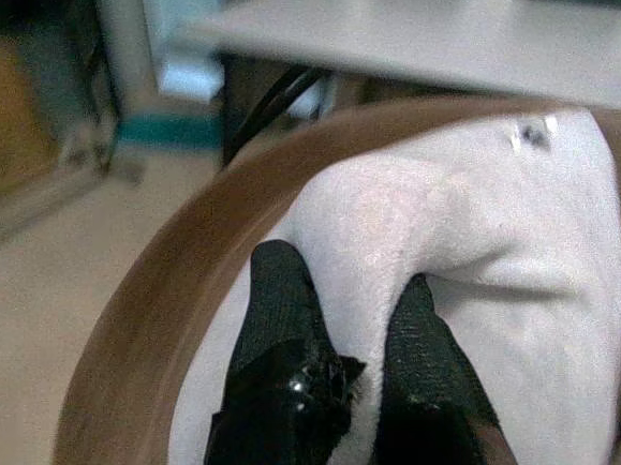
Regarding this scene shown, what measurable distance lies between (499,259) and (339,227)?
0.05 meters

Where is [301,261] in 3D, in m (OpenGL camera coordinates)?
(-0.001, -0.005, -0.070)

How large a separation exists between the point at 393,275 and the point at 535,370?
6.0cm

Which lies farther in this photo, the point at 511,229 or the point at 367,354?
the point at 511,229

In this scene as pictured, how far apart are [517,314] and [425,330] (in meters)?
0.05

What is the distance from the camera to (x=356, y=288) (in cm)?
6.4

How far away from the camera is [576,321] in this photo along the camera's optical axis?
10.9 centimetres

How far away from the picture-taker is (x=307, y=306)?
0.06 m

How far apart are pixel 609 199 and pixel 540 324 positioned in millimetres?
91

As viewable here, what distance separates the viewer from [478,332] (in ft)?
0.32

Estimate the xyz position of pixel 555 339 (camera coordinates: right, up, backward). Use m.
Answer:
(0.058, -0.025, -0.106)

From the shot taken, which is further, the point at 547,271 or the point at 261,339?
the point at 547,271

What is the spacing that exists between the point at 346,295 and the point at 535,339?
64 millimetres

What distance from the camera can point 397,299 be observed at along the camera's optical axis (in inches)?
2.51

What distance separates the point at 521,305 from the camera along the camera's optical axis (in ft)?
0.34

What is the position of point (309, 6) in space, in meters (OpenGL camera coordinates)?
(-0.002, 0.483, -0.916)

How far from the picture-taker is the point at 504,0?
1.00 meters

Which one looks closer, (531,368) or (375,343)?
(375,343)

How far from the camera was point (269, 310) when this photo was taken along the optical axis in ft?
0.21

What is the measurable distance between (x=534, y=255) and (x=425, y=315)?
58 millimetres

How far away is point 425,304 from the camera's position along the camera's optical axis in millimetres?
64
